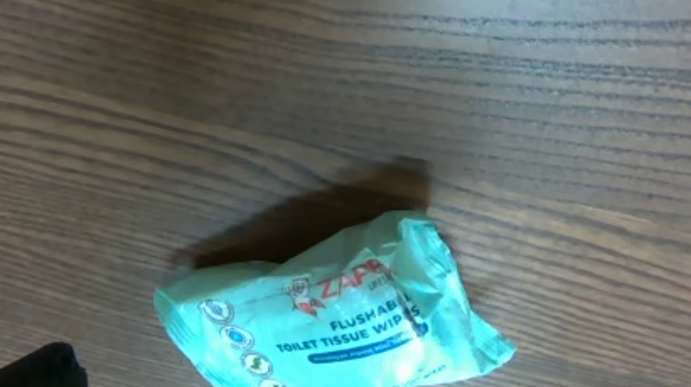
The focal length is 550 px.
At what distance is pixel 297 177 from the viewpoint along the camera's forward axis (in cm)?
21.8

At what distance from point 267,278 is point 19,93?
0.120 metres

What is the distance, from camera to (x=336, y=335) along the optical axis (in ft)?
0.668

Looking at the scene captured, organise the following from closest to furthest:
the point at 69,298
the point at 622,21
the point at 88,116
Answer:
the point at 622,21 → the point at 88,116 → the point at 69,298

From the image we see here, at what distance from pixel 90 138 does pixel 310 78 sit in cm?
9.2

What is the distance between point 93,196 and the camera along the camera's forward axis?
22.7cm

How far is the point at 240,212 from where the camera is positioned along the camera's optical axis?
8.86 inches

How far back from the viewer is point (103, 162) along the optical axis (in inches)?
8.69

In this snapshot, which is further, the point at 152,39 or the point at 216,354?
the point at 216,354

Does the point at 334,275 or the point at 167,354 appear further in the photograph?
the point at 167,354

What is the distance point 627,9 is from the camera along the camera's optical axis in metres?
0.186

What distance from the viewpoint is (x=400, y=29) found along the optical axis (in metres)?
0.194

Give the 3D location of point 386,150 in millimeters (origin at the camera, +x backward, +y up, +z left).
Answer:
(-211, 17, -16)

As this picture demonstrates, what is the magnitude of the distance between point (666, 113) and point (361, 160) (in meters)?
0.115

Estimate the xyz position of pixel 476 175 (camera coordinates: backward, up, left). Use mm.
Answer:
(-212, 7, -51)

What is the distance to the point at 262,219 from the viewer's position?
22.5 centimetres

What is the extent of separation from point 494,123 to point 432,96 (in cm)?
2.6

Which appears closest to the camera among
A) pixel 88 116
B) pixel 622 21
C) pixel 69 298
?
pixel 622 21

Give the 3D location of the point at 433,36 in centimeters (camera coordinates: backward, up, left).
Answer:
(-19.4, 5.6, -3.2)

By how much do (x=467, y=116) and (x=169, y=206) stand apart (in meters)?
0.125

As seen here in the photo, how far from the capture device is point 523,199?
21.5 cm

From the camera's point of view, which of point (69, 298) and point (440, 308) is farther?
point (69, 298)

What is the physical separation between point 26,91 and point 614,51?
0.220 meters
